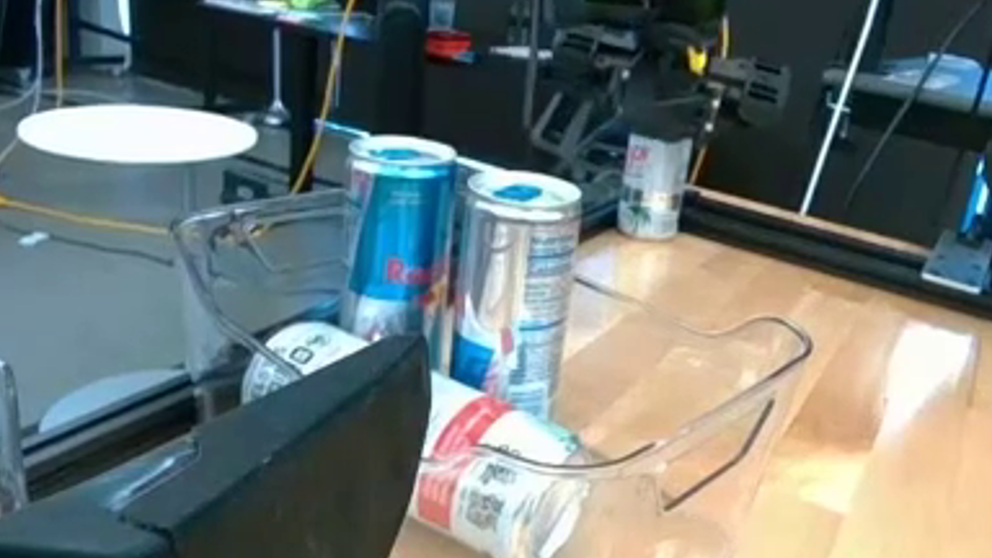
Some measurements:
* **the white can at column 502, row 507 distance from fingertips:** 0.221 m
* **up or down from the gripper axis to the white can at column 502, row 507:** down
